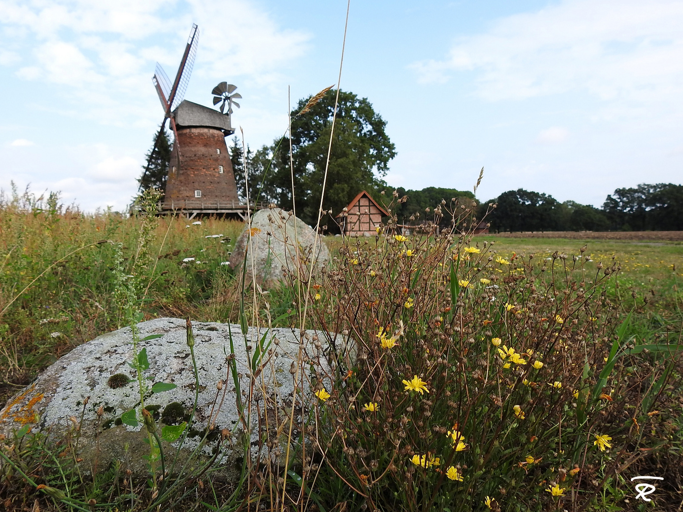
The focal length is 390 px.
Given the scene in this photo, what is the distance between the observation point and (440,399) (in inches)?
68.9

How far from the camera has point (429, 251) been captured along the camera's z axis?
9.74ft

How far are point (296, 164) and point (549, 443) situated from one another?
3146cm

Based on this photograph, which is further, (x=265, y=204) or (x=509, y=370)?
(x=265, y=204)

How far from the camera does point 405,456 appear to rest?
1.47 m

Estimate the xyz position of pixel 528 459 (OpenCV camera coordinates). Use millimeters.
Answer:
(723, 785, 1504)

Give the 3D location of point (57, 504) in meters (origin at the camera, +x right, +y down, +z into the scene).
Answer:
(-1.14, 1.00, 1.56)

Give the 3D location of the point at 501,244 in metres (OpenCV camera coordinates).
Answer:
(6.40, -0.47, 15.62)

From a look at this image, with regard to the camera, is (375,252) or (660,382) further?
(375,252)

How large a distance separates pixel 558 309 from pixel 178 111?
27.2 m

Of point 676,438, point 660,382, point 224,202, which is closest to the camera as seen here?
point 660,382

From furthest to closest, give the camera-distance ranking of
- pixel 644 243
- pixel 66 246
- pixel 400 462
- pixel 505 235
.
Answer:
pixel 505 235
pixel 644 243
pixel 66 246
pixel 400 462

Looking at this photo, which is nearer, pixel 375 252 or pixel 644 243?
pixel 375 252

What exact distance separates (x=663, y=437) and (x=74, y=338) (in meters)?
4.01

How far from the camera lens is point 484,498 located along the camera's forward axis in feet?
5.06

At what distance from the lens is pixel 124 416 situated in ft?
4.21

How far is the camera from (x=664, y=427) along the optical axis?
7.07ft

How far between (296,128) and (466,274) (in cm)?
3033

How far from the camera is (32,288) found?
3.82 m

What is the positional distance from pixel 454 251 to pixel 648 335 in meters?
2.13

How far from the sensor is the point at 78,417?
6.39 ft

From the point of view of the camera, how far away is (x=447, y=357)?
1.55 m

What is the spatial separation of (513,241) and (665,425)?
63.0 ft
